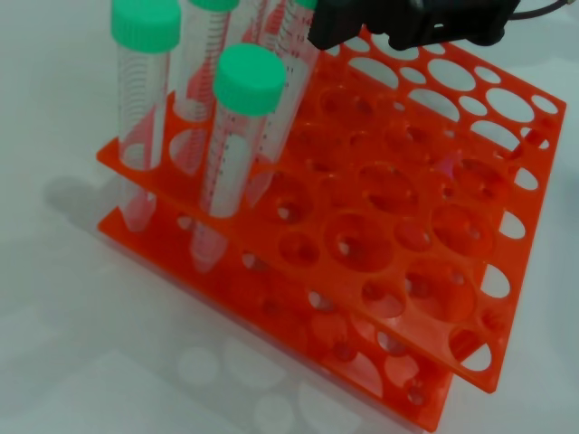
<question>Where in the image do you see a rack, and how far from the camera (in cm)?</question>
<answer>380,272, 19.1 cm</answer>
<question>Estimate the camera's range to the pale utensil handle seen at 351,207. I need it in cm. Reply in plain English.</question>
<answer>I can't see the pale utensil handle here.</answer>
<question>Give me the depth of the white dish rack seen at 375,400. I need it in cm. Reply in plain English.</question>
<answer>I can't spot any white dish rack.</answer>
